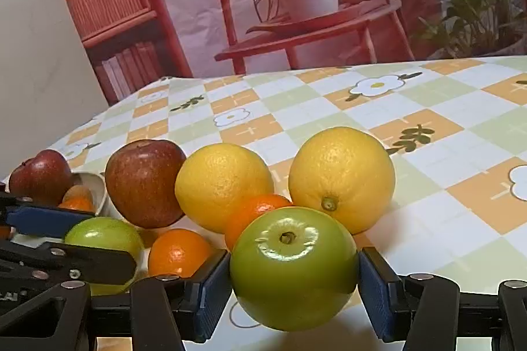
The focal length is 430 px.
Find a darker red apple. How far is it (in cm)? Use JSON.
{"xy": [142, 170], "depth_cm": 27.2}
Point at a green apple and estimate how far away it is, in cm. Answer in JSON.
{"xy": [293, 259], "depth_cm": 12.6}
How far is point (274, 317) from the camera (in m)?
0.128
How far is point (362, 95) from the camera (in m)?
0.418
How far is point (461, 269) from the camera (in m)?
0.186
